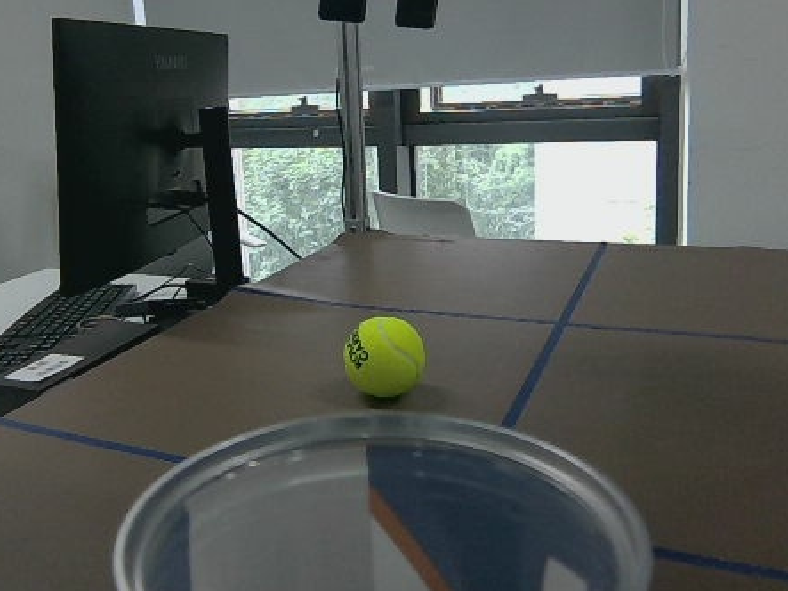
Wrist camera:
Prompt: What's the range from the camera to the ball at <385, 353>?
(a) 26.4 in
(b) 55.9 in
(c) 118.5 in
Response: a

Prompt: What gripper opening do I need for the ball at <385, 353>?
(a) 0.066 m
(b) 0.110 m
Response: a

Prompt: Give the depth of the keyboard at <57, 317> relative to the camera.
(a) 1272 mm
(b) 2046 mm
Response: a

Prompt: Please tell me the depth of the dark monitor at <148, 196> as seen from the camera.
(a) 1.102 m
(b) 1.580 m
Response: a

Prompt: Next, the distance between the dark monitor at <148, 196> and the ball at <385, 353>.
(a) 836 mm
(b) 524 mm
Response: b

